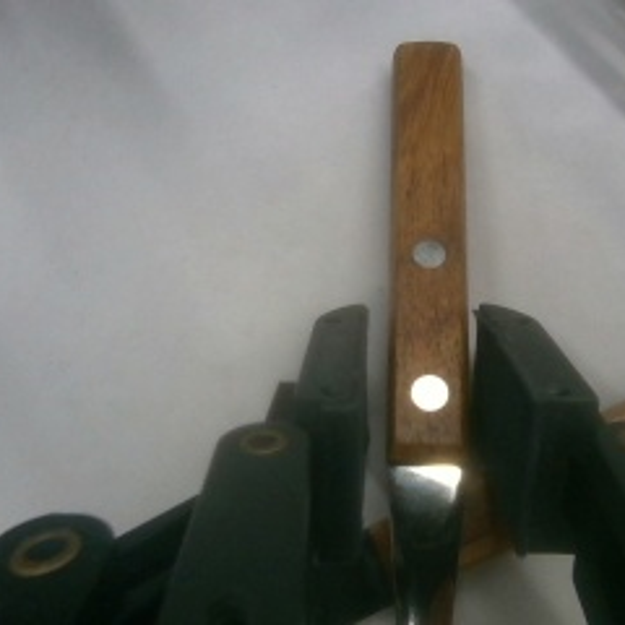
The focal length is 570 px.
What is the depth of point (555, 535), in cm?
7.1
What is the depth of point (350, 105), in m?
0.137
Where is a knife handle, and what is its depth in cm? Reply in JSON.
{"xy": [428, 371], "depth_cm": 8.2}
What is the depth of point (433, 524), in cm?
7.4
